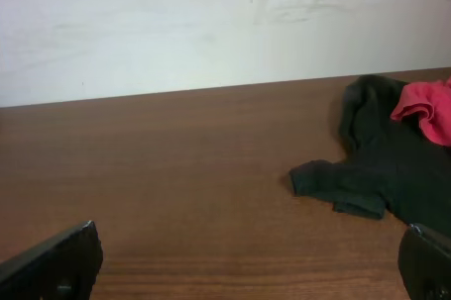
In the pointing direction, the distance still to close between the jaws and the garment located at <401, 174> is 0.225 meters.
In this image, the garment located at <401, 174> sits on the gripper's right.
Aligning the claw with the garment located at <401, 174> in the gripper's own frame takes 0.165 meters right and 0.129 meters down.
